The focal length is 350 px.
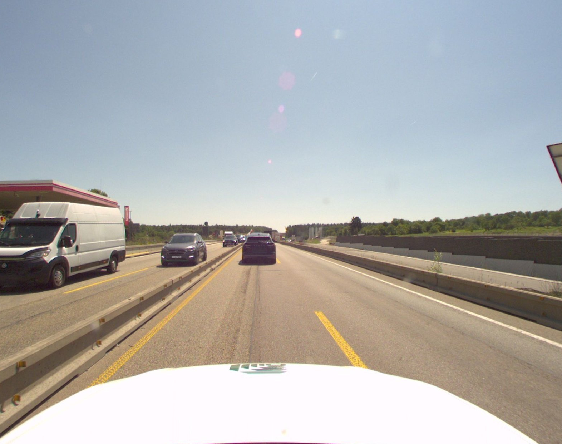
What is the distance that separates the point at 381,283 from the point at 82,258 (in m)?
9.89

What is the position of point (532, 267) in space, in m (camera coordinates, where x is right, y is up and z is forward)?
(33.30, -6.09, 49.25)

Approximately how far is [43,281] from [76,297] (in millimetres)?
2081

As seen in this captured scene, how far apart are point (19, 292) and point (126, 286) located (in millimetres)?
2761

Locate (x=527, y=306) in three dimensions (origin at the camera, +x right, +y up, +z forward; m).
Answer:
(4.67, -1.61, 7.02)

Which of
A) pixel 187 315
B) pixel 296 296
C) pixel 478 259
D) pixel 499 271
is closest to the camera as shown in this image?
pixel 187 315

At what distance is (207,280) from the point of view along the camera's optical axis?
11.4m

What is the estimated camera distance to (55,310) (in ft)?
22.2

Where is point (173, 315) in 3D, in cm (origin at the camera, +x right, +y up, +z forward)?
(-209, -177, 644)

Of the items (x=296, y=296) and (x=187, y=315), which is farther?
(x=296, y=296)

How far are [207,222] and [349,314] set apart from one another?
2490 inches

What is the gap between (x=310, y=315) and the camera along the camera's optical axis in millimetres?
6507

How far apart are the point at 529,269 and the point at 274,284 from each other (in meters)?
51.9

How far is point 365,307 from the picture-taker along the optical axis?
735 cm

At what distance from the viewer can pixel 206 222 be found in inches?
2665

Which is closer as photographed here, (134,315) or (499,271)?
(134,315)

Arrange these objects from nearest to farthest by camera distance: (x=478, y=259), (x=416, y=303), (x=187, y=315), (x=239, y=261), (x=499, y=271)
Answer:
(x=187, y=315)
(x=416, y=303)
(x=239, y=261)
(x=499, y=271)
(x=478, y=259)

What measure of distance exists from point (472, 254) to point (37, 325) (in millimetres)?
68778

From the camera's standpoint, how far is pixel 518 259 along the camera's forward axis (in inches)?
2060

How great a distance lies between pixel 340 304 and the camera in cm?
752

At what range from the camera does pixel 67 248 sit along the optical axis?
1029cm

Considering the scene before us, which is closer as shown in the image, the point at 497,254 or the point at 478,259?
the point at 497,254

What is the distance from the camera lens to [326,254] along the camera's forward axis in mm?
26638
